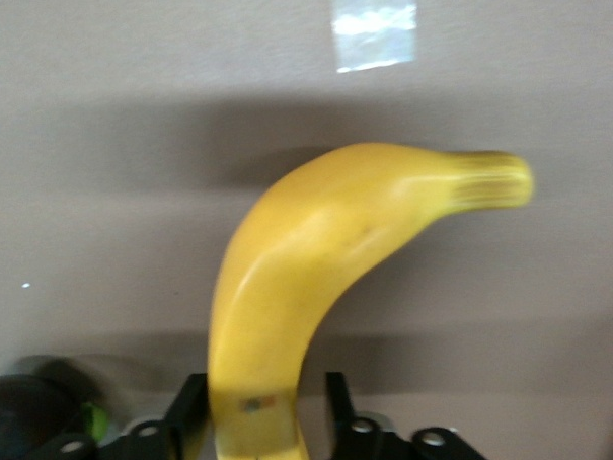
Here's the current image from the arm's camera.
To get the banana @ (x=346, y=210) straight ahead of the gripper, up or down in its camera view? Reply in plain English. Answer: Shift up.
Which direction and how far sideways to align the fingertips with the banana (centimeters)? Reply in plain English. Answer: 2.5 centimeters to the right to line up with the banana.
